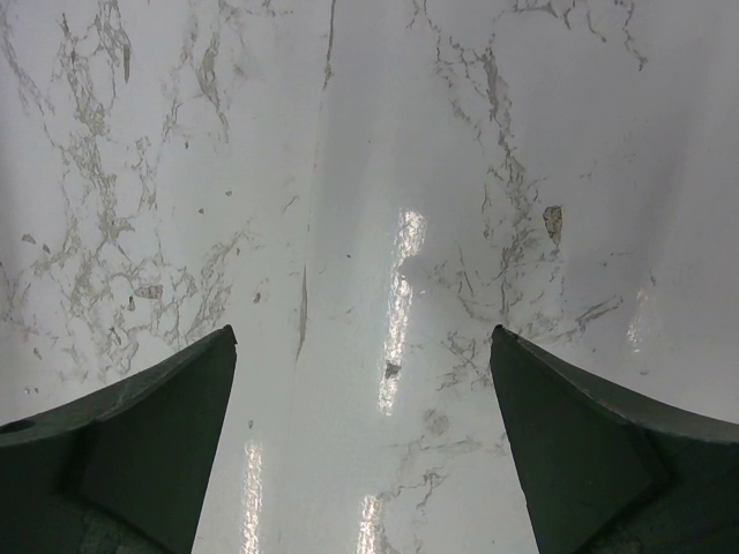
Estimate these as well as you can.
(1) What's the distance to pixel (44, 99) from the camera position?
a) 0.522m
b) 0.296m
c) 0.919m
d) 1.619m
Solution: b) 0.296m
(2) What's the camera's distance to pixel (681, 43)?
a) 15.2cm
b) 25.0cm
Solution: a) 15.2cm
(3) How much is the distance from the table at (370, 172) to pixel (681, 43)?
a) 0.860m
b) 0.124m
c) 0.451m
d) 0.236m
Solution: b) 0.124m
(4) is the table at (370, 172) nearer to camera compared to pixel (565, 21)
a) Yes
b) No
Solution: b) No
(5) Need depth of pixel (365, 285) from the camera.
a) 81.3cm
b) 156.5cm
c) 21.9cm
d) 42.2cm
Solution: c) 21.9cm
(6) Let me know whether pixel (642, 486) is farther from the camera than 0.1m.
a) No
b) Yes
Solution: a) No
